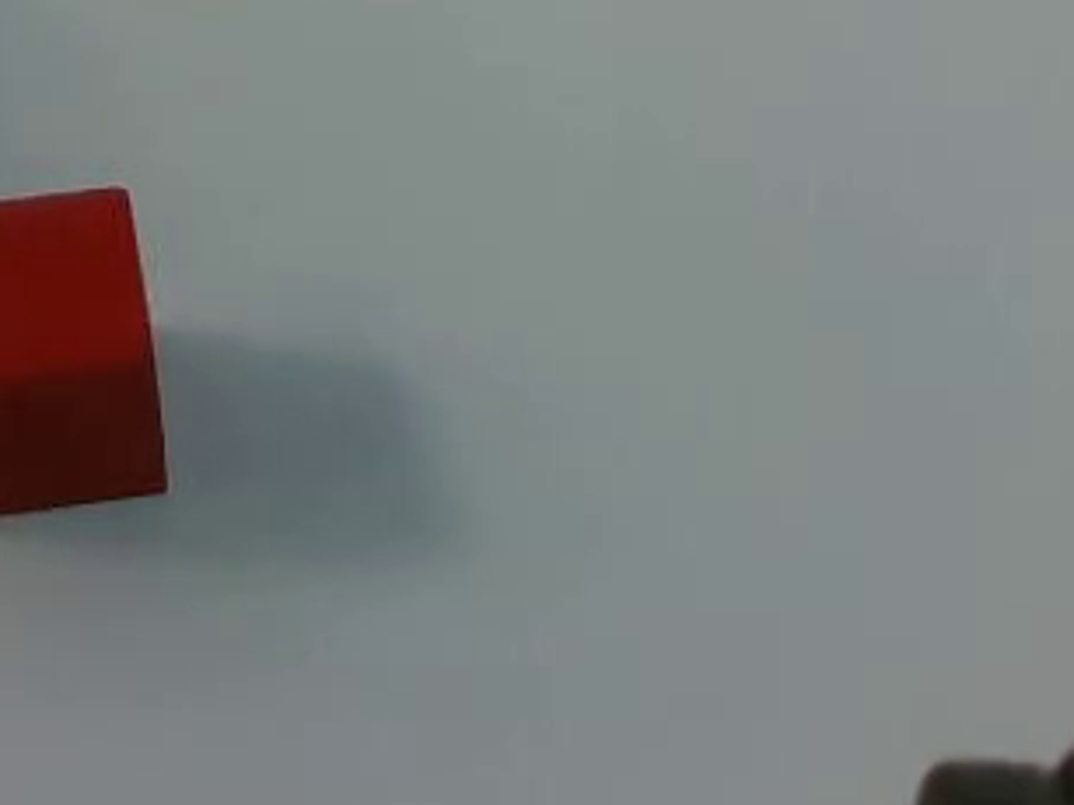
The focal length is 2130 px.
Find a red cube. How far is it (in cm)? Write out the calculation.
Pixel: (26, 292)
Edges: (14, 199), (50, 505)
Span in the image = sqrt((50 - 14)^2 + (505 - 199)^2) = 308 px
True span: about 6.6 cm
Depth = focal length * true span / span in the image = 2130 * 6.6 / 308 = 45.6 cm
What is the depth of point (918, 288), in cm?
49.2
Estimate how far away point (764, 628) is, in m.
0.44
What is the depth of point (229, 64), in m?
0.55
